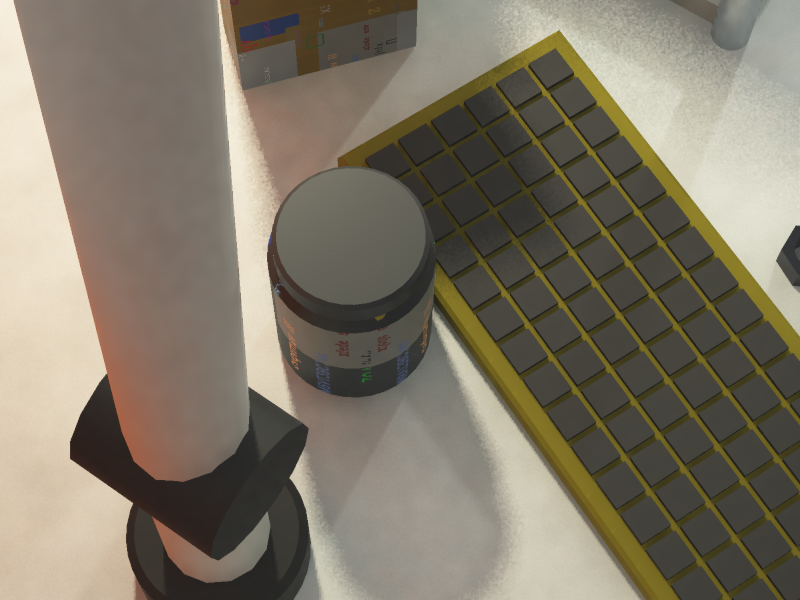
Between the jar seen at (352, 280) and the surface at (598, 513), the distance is 16 cm.
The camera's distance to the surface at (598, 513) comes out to 84 cm.
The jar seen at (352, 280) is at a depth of 78 cm.
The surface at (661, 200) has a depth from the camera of 89 cm.
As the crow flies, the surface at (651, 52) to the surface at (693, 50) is 2 cm.
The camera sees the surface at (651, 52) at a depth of 94 cm.
